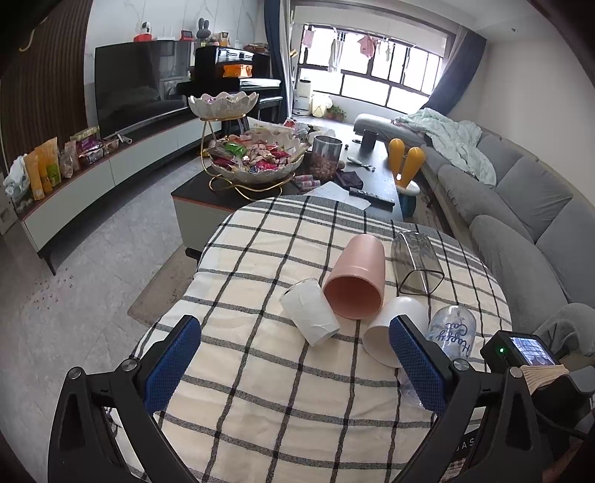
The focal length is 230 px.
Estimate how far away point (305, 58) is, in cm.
316.7
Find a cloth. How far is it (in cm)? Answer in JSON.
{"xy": [260, 390], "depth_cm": 20.2}
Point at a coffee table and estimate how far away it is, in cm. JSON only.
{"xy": [385, 175], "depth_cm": 90.9}
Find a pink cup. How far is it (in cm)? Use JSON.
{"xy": [355, 277], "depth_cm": 26.2}
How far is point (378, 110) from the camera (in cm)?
361.6
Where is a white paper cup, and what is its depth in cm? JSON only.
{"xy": [311, 312], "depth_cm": 23.6}
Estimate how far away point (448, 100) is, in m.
2.028
